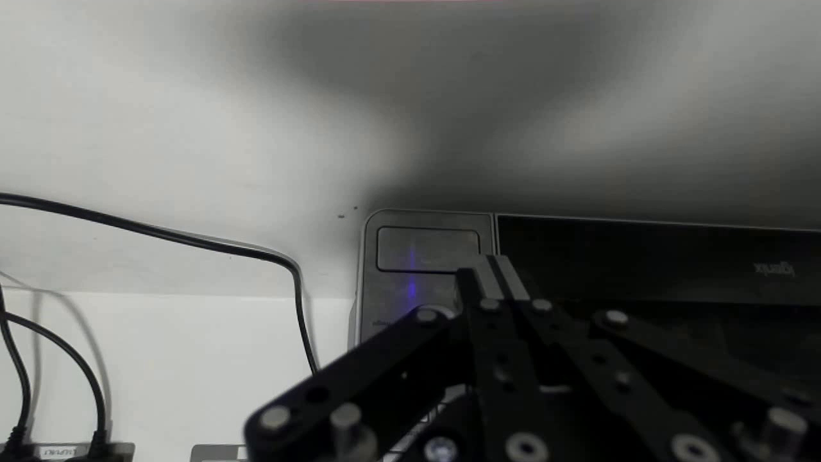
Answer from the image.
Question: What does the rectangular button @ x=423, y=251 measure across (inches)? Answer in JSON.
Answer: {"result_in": 1.0}

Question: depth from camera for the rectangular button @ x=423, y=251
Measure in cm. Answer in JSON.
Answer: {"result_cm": 25.5}

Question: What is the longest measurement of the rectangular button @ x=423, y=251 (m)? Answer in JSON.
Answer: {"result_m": 0.060}

